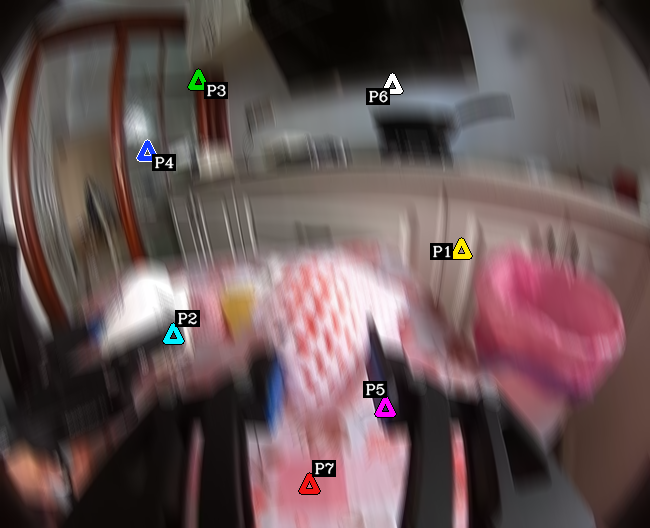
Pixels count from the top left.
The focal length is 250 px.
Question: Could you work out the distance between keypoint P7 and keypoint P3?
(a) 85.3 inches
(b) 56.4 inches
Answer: a

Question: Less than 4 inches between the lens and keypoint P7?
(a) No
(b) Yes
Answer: a

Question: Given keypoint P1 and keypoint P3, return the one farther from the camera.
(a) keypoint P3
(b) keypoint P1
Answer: a

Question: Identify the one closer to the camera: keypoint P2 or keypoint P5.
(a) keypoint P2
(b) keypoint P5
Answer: b

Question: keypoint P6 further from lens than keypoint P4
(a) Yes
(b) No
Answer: b

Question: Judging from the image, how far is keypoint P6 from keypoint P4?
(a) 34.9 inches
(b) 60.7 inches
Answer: b

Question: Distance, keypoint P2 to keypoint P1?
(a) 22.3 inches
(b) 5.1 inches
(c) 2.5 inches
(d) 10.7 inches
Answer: a

